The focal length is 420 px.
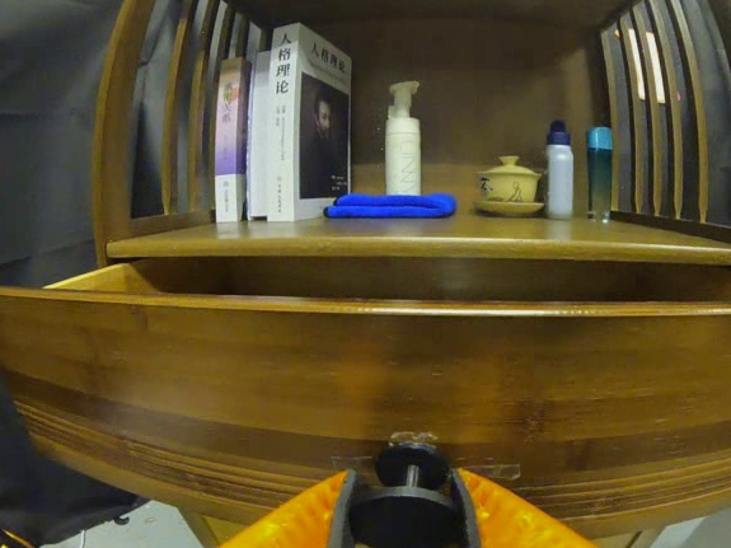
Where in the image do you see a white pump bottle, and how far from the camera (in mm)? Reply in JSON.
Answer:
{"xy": [403, 140], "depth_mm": 484}

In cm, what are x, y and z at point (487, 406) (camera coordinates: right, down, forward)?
(4.0, 5.0, 12.6)

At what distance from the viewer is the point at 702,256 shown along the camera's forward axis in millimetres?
225

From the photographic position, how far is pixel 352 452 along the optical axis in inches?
5.44

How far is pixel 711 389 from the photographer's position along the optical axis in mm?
110

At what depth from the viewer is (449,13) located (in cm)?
50.9

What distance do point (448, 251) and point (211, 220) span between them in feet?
1.078

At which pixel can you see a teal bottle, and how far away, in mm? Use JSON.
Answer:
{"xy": [598, 172], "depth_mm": 467}

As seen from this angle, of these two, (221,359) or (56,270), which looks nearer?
(221,359)

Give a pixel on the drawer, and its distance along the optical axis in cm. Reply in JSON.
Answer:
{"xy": [417, 385], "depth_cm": 12.9}

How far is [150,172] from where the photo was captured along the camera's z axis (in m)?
0.872

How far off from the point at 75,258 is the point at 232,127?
598 mm

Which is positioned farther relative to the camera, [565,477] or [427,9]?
[427,9]

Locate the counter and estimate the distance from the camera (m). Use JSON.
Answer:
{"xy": [659, 249], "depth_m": 0.231}

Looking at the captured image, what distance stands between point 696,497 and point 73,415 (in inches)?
12.59

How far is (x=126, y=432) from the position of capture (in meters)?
0.162

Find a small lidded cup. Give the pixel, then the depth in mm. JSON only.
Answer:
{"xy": [510, 182], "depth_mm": 454}

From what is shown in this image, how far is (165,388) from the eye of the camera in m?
0.149

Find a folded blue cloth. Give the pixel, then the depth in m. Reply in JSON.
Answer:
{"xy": [392, 205], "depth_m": 0.459}

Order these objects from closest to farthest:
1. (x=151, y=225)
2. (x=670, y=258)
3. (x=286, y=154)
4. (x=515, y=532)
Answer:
(x=515, y=532) < (x=670, y=258) < (x=151, y=225) < (x=286, y=154)

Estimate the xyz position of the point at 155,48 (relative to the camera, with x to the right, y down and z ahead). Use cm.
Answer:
(-57.0, -69.1, 84.1)

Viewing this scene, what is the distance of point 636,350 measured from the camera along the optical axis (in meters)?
0.113

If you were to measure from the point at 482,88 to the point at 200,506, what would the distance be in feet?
2.111
